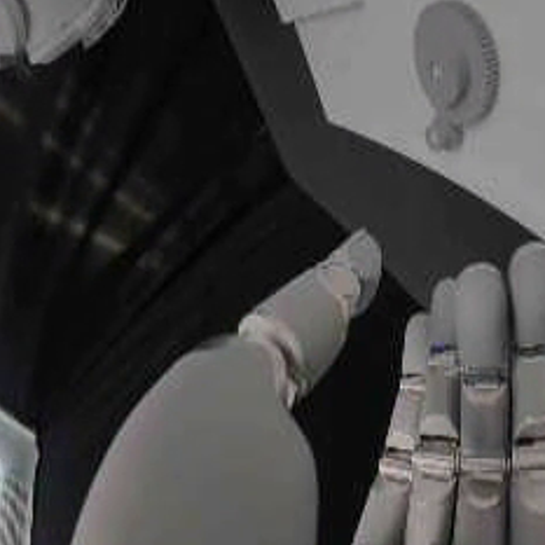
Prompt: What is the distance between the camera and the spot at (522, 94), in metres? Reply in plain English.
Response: Looks like 0.13 m.

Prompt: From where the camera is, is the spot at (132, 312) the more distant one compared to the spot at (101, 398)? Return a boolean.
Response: True

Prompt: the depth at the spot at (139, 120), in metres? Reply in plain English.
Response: Its depth is about 1.43 m.

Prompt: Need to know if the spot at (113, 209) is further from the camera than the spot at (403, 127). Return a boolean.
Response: True

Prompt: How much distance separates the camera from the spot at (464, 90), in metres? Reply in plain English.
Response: 0.15 m from the camera.

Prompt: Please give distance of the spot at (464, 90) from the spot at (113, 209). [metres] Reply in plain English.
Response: 1.69 m or so.

